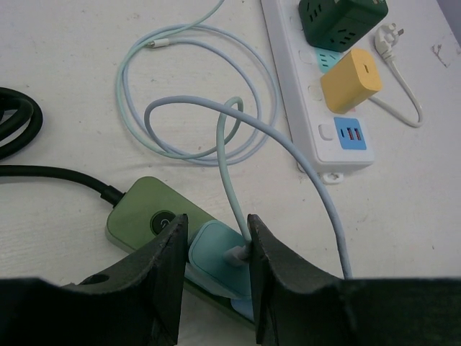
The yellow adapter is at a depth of 240 mm.
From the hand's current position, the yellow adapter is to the right.
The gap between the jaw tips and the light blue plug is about 22 mm.
